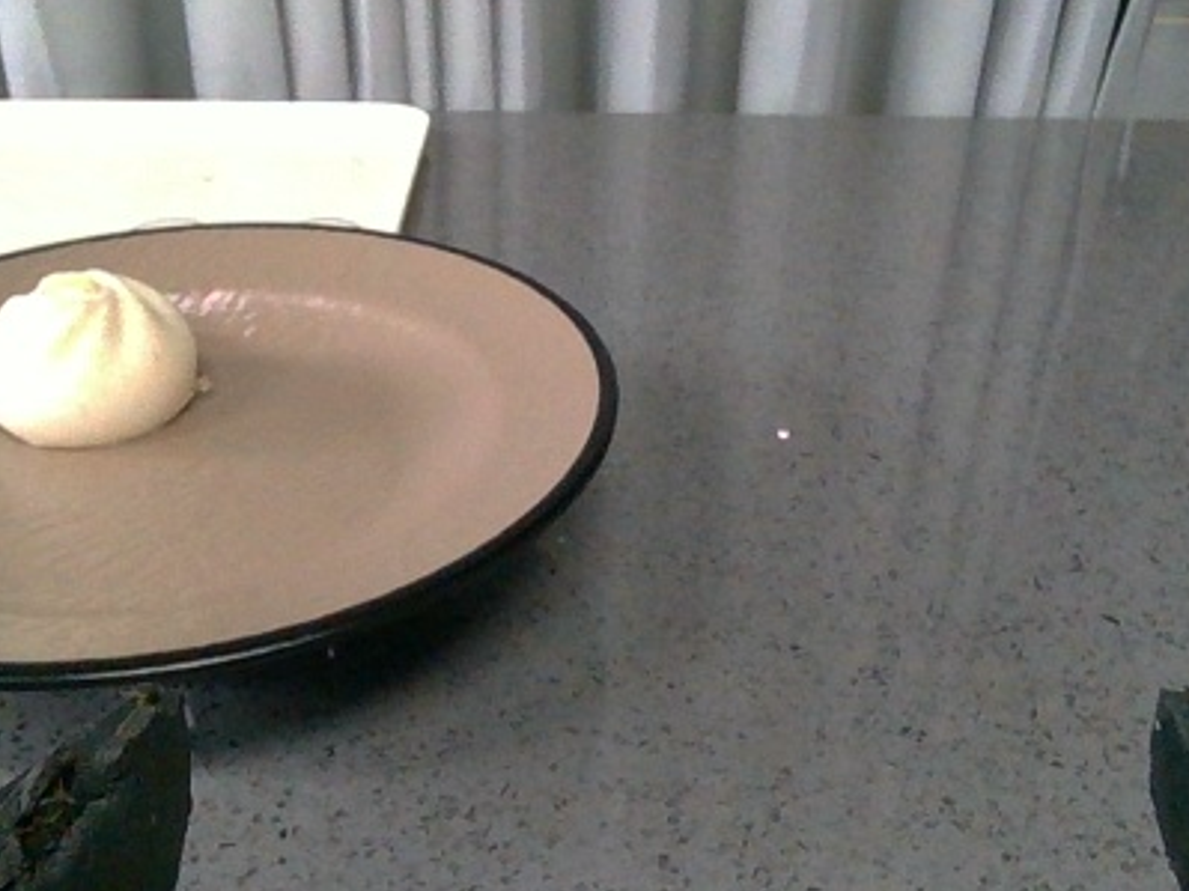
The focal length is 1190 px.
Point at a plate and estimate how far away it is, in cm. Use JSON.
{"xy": [406, 406], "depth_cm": 33.4}
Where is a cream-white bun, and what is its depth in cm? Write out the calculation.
Pixel: (81, 362)
Edge pixels: (75, 271), (90, 446)
Span in the image = √((90 - 75)² + (446 - 271)²) = 176 px
Actual span ≈ 4.7 cm
Depth = focal length × actual span / span in the image = 1190 × 4.7 / 176 = 31.8 cm
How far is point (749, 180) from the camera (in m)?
0.618
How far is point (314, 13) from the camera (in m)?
0.686
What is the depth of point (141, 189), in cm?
57.0
